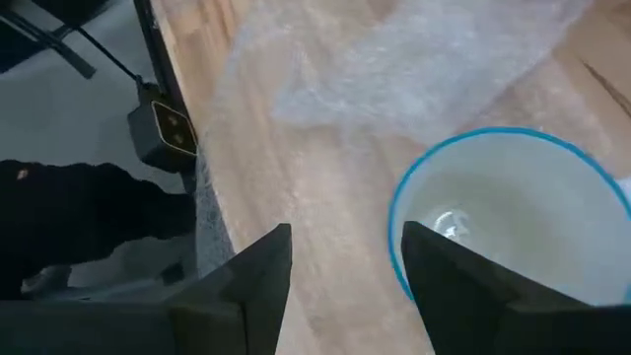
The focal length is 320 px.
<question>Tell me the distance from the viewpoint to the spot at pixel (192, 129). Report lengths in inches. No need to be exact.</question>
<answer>12 in</answer>
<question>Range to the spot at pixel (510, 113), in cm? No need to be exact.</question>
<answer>23 cm</answer>
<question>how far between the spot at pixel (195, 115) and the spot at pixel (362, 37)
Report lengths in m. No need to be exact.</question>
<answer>0.17 m</answer>
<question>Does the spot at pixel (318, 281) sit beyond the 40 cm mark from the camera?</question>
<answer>No</answer>
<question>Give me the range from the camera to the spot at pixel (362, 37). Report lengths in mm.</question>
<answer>277 mm</answer>
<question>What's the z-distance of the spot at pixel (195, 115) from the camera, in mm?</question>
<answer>305 mm</answer>
